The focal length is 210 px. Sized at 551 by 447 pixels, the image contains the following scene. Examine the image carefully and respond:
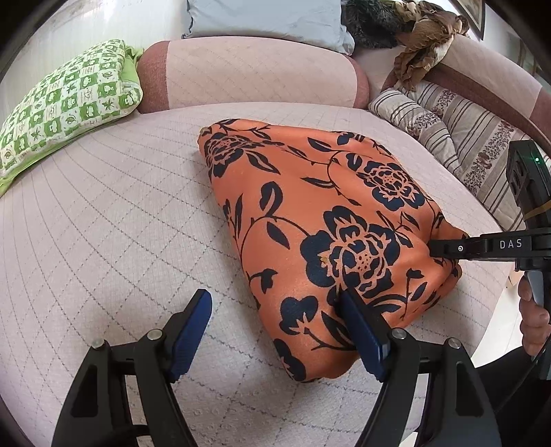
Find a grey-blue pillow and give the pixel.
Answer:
[269, 20]

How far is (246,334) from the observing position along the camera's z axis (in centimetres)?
13.4

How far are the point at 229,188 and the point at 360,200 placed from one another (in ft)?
0.356

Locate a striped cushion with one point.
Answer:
[454, 124]

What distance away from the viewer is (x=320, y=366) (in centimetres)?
9.2

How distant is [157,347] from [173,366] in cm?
1.0

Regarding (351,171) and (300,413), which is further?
(351,171)

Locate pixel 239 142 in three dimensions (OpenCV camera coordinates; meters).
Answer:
(-0.033, -0.088, 0.185)

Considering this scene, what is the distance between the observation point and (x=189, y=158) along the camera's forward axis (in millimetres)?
262

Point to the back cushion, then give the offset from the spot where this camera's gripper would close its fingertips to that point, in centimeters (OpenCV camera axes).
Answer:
[255, 72], offset (-5.4, -48.8, 32.4)

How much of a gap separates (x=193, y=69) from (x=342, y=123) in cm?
40.7

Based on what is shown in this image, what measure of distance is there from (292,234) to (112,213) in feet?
0.662

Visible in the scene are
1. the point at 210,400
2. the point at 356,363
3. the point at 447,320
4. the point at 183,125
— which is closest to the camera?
the point at 210,400

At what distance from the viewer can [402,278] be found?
12.8 centimetres

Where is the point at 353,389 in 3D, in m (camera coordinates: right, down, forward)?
(0.055, 0.107, 0.113)

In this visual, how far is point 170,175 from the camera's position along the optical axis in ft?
0.775

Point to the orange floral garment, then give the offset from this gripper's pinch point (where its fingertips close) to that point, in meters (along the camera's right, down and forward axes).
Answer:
[327, 224], offset (0.034, -0.043, 0.003)

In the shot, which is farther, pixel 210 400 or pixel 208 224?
pixel 208 224

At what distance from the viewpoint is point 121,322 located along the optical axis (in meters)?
0.120

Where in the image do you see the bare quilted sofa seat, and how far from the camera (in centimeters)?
[103, 224], 17.3 centimeters

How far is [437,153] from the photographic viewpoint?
1.468ft

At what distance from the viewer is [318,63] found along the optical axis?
1.645 ft

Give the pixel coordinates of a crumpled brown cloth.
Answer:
[427,45]
